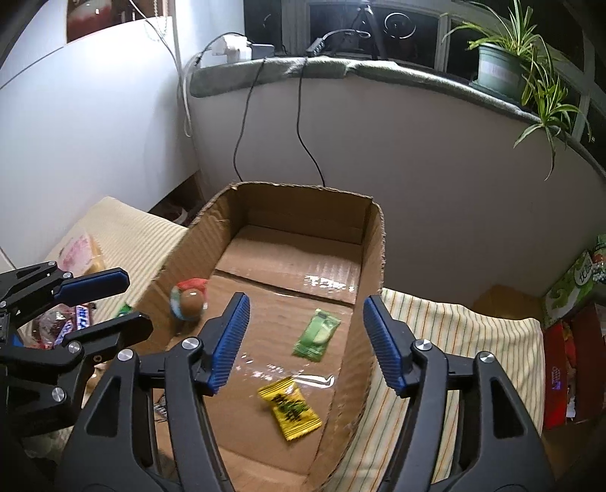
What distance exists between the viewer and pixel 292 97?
41.0 cm

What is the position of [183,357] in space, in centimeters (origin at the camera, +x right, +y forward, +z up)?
(-4.1, 6.5, -4.1)

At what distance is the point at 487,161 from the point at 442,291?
40.9 cm

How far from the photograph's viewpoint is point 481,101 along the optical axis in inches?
10.33

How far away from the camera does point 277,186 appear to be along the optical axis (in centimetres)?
24.9

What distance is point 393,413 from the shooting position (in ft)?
0.456

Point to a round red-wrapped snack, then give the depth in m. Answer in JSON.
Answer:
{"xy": [189, 301], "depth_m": 0.189}

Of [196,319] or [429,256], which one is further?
[429,256]

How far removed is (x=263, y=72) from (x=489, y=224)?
0.592m

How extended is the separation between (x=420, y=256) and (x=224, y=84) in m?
0.644

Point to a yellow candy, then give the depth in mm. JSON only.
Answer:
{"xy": [290, 407], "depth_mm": 135}

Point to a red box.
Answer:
[561, 360]

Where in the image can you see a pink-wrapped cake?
(81, 252)

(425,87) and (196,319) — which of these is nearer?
(196,319)

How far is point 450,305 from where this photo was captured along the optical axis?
203 millimetres

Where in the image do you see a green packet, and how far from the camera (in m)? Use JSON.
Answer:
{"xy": [317, 335], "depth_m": 0.188}

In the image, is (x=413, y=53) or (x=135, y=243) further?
(x=413, y=53)

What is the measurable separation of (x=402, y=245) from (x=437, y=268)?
12.9 cm

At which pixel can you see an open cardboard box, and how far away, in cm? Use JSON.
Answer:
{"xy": [303, 212], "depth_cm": 26.1}

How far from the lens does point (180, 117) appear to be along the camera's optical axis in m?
0.532

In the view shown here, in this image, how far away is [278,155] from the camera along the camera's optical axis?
519mm

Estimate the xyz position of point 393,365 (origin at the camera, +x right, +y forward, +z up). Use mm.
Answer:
(32, 70, -45)

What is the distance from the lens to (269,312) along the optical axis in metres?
0.208
